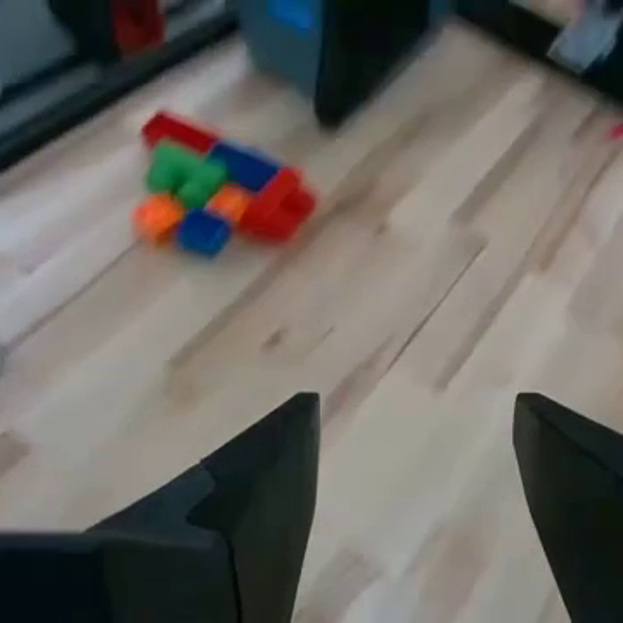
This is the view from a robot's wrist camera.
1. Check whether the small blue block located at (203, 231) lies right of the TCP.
No.
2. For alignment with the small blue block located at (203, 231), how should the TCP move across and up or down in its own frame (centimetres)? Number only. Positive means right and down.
-14.3, 3.2
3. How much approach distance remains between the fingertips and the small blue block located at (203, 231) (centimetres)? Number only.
34.4
